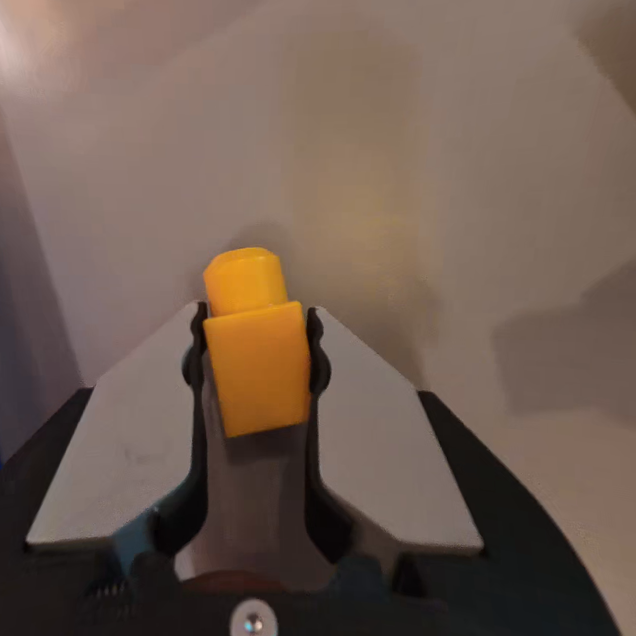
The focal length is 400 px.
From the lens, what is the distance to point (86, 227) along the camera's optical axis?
0.555 ft

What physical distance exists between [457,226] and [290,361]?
9.5 cm

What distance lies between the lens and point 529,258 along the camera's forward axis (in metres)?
0.173

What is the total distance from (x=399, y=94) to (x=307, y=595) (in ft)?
0.618

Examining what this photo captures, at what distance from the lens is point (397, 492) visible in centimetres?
7.2

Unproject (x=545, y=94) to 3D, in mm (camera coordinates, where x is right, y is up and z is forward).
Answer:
(88, 88, 185)

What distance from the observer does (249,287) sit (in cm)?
12.4

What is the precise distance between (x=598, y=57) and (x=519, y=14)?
36 mm

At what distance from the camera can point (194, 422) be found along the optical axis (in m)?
0.080

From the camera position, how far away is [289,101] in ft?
0.597

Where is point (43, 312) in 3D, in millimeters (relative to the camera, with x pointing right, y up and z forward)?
(-123, 2, 162)

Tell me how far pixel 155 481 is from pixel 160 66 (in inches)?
7.50

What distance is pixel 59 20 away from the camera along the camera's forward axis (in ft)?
0.611

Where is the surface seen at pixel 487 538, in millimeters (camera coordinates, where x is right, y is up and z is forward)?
(26, -35, 66)

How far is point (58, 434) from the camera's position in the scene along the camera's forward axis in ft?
0.236

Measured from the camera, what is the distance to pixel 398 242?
172mm
